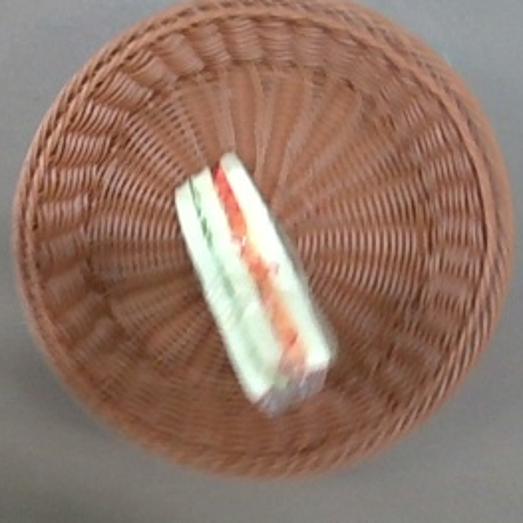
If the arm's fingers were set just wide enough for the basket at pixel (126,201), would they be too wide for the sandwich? yes
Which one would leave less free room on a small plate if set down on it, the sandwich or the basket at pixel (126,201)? the basket
